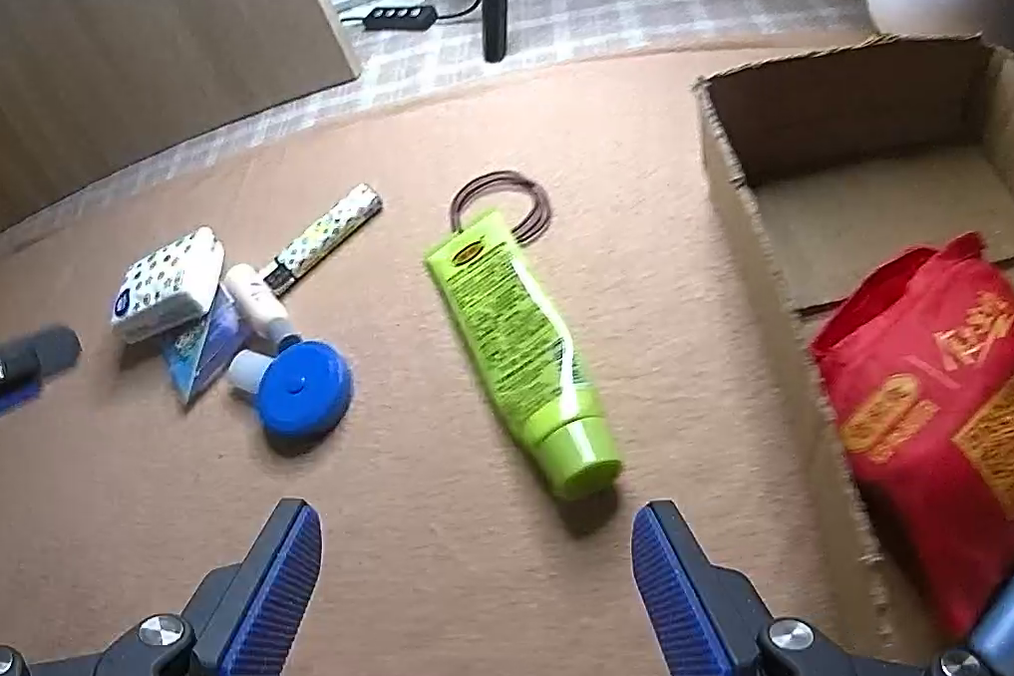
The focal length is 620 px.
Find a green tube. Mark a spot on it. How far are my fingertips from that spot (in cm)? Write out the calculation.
Where the fingertips would meet: at (478, 521), depth ≈ 12.9 cm
Green tube: at (521, 339), depth ≈ 25.9 cm
Ahead = object depth - fingertip depth = 25.9 - 12.9 = 13.0 cm
Right of the fingertips ≈ 1.9 cm
Down from the fingertips ≈ -4.2 cm
Total distance = √(ahead² + right² + down²) = √(13.0² + 1.9² + (-4.2)²) = 13.8 cm
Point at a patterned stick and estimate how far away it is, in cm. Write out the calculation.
Position in the image: (330, 228)
Edge pixels: (268, 285), (376, 191)
Size in the image = √((376 - 268)² + (285 - 191)²) = 143 px
Real size ≈ 8.2 cm
Distance from the camera = focal length · real size / size in the image = 620 · 8.2 / 143 = 35.6 cm
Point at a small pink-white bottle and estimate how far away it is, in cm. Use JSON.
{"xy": [262, 298], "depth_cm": 32.2}
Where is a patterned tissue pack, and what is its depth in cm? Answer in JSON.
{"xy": [170, 282], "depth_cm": 33.0}
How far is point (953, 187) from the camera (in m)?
0.224
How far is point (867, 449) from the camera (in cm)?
16.9
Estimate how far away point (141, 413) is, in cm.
34.1
